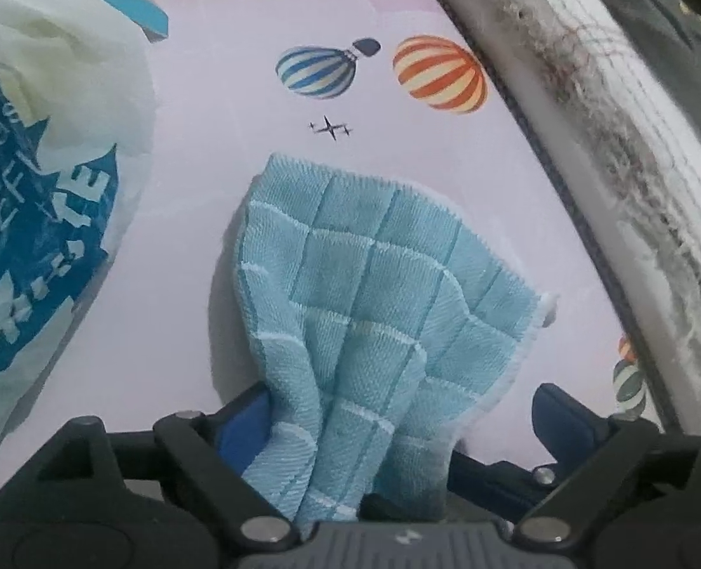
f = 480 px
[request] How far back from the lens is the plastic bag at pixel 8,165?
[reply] 10.7 centimetres
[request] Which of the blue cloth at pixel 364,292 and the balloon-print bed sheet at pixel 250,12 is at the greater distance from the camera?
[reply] the balloon-print bed sheet
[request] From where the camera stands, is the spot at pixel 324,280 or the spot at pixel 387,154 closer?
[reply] the spot at pixel 324,280
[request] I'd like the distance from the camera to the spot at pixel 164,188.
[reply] 19.1 centimetres
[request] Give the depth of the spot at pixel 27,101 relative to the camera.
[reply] 11.5 centimetres
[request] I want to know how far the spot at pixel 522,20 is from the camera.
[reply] 25.2 centimetres
